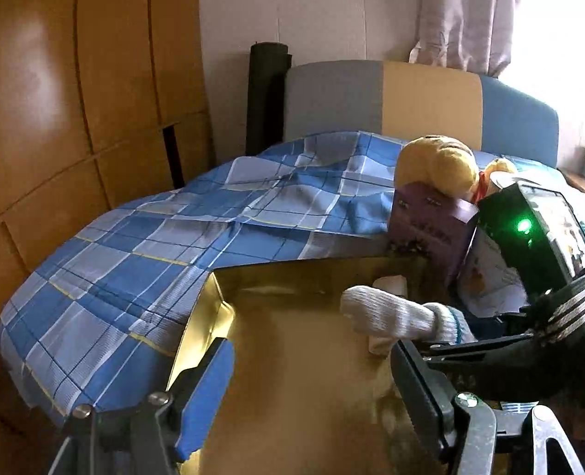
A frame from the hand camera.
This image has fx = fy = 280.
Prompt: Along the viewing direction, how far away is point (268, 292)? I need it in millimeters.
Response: Roughly 366 millimetres.

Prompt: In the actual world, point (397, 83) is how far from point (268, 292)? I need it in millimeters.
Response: Roughly 910 millimetres.

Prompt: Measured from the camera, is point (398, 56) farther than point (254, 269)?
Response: Yes.

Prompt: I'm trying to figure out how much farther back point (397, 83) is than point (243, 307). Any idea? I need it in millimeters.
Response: Point (397, 83) is farther by 518 millimetres.

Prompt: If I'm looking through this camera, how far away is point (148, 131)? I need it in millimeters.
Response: Its depth is about 983 millimetres.

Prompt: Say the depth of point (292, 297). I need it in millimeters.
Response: It's 360 millimetres away.

